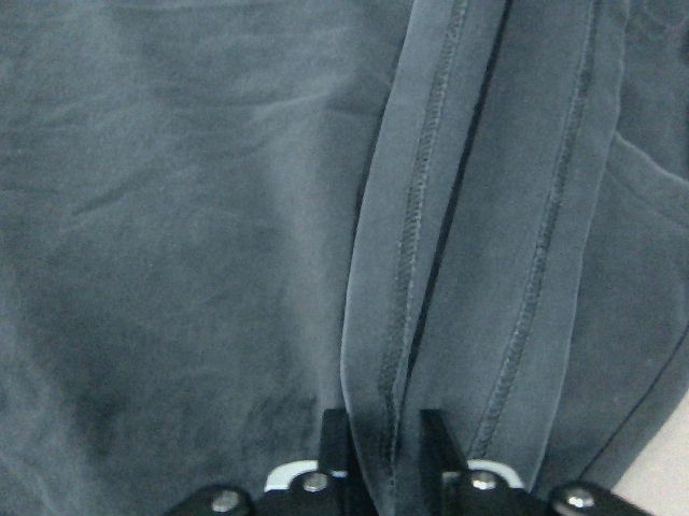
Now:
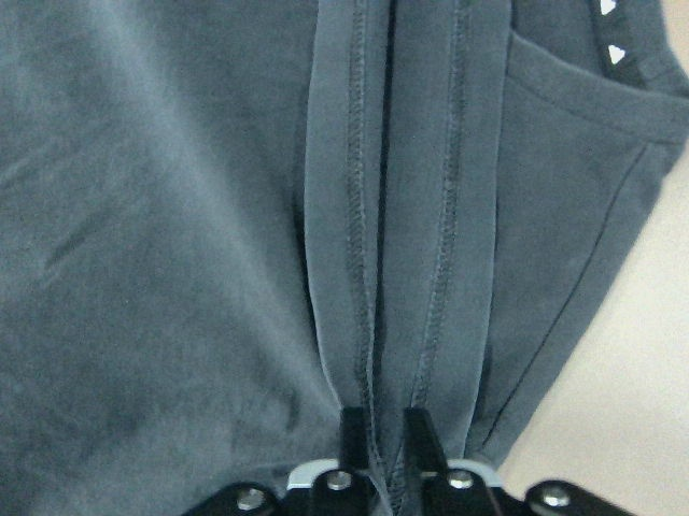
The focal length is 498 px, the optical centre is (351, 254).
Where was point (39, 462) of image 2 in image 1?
out of view
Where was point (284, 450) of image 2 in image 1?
out of view
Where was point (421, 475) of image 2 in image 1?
on the gripper
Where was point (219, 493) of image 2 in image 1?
on the gripper
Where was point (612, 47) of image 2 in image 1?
out of view
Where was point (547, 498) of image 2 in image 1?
on the gripper
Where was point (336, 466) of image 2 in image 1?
on the gripper
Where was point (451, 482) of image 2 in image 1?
on the gripper
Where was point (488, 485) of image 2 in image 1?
on the gripper
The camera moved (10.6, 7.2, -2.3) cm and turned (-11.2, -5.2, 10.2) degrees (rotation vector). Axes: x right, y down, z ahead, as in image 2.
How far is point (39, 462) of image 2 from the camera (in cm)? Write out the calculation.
Same point in image 1: out of view, so can't triangulate
Depth: about 22.5 cm
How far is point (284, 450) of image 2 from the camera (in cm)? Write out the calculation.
Same point in image 1: out of view, so can't triangulate
Depth: about 21.6 cm
